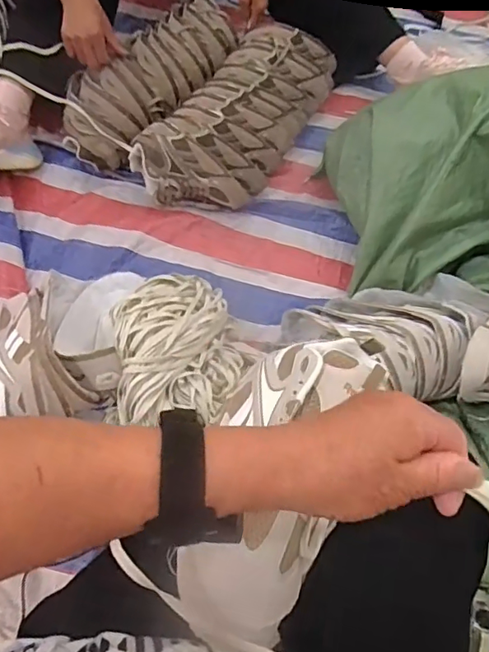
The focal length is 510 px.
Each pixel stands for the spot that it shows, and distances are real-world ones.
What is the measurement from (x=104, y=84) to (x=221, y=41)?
291mm

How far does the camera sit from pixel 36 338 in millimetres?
733

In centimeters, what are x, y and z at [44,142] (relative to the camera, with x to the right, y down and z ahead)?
(-42.1, -38.6, 107.8)

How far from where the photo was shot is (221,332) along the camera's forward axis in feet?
2.694

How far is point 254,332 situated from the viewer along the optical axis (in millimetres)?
912

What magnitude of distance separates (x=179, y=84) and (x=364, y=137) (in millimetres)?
407

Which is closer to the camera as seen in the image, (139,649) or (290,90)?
(139,649)

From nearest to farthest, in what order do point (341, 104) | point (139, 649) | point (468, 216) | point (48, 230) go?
point (139, 649) → point (468, 216) → point (48, 230) → point (341, 104)

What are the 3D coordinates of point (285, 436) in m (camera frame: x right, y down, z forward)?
(0.021, 0.057, 0.263)

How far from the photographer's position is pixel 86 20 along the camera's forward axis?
94.0cm

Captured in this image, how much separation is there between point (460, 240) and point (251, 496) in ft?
2.553

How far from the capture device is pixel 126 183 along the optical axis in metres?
1.079

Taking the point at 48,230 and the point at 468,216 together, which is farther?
the point at 48,230

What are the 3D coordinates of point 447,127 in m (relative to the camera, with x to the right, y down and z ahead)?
(0.358, -0.351, 0.902)

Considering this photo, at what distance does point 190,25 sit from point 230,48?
0.098 metres

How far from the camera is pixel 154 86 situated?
103.1 centimetres

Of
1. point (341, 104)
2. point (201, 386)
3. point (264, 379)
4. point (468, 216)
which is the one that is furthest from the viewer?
point (341, 104)

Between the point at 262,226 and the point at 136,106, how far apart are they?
35.0cm

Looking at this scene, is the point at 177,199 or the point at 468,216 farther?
the point at 177,199

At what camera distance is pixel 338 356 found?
1.410 ft

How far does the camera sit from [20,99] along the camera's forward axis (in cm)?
100.5

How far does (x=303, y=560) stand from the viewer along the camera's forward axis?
39.3cm

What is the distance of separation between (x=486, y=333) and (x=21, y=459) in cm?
68.8
